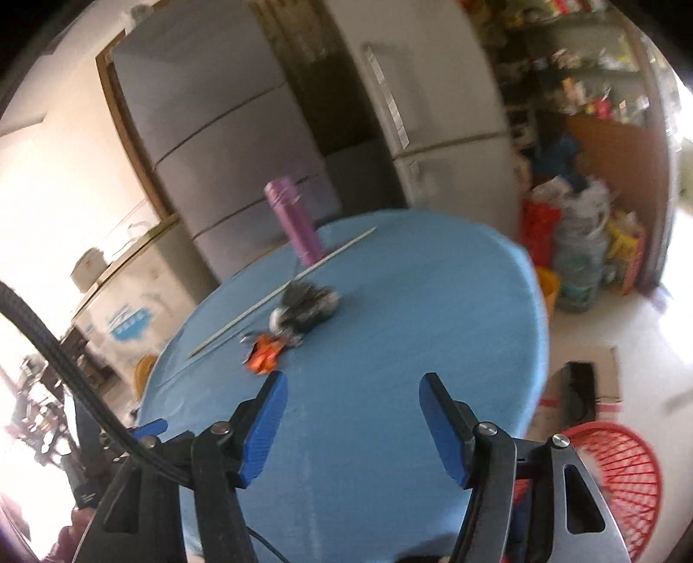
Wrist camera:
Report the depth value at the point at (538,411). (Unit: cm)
35.2 cm

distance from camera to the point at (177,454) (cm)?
6.2 cm

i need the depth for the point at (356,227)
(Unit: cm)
75.0 cm

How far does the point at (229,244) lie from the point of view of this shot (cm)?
91.8 cm

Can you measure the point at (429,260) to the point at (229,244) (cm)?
75.6 cm

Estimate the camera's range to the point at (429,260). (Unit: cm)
49.0 cm

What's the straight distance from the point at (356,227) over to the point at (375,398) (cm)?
55.8 cm

